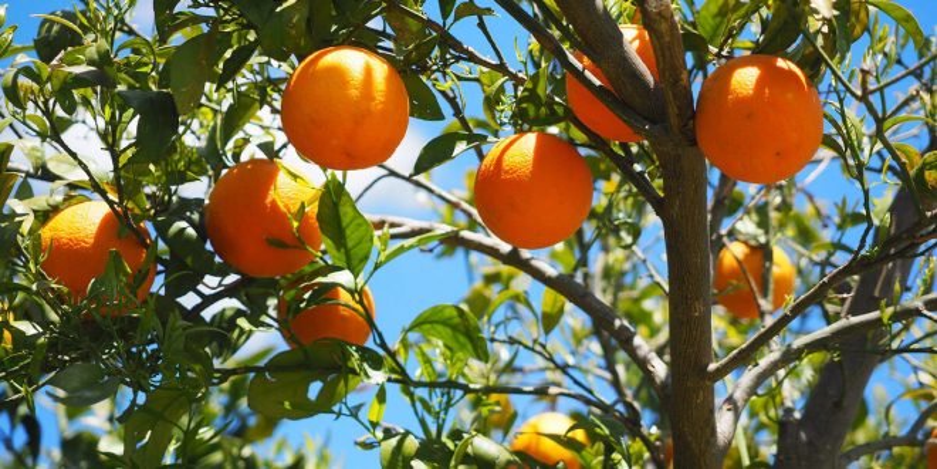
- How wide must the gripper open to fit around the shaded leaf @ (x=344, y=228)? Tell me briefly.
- I'd estimate 1.2 inches.
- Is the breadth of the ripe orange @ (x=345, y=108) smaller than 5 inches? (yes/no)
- Yes
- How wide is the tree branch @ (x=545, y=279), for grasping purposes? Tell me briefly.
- 0.5 inches or so.
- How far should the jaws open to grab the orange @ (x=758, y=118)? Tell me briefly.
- 2.8 inches wide.
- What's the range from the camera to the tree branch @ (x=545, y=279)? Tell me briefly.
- The tree branch @ (x=545, y=279) sits about 47.9 inches away.
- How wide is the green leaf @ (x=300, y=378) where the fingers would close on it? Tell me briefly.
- I'd put it at 1.8 inches.
